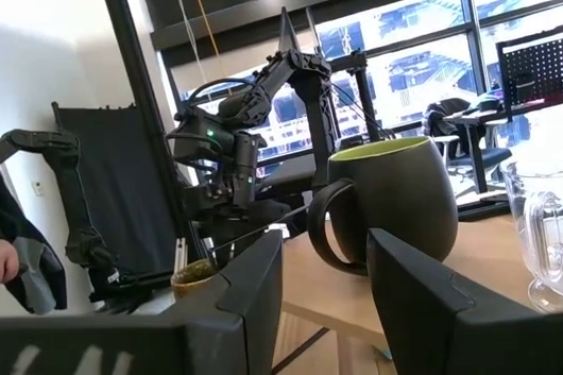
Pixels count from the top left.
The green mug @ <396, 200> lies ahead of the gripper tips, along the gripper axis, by 5.2 in.
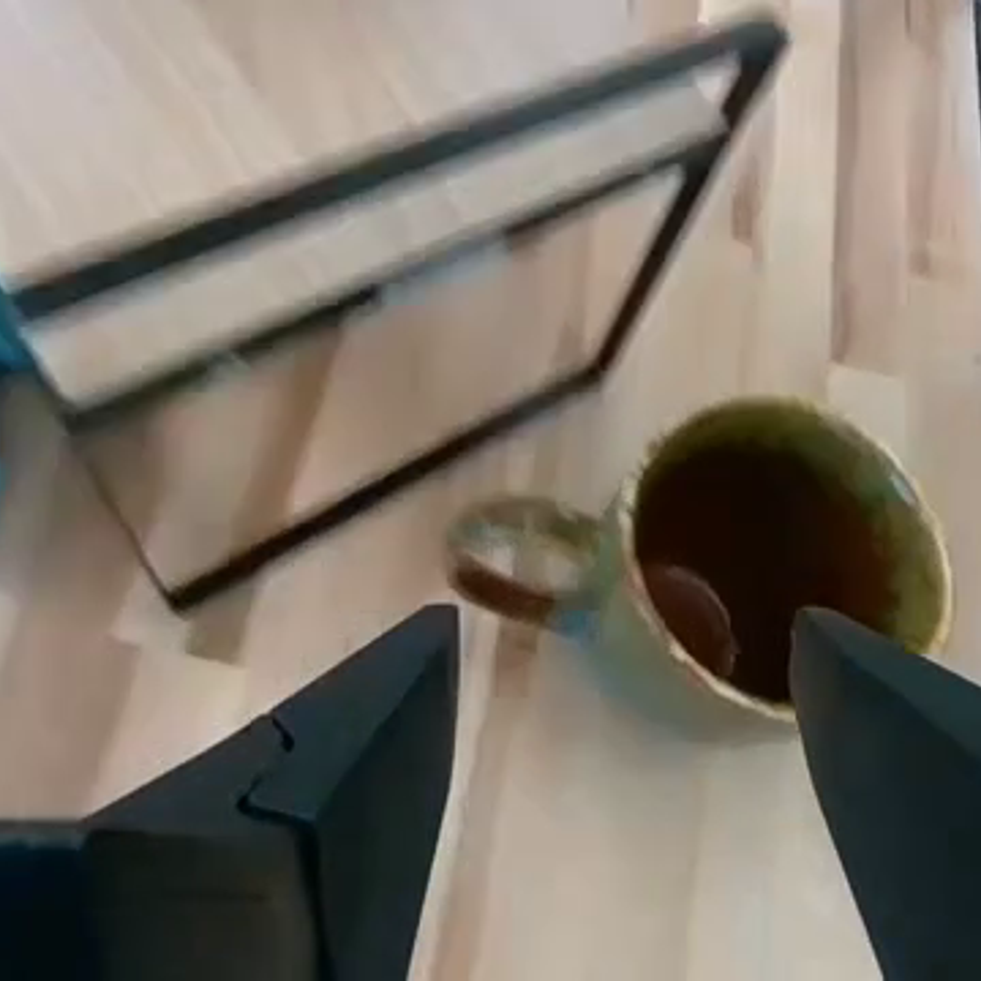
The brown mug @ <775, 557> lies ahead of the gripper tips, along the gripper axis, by 7.9 in.
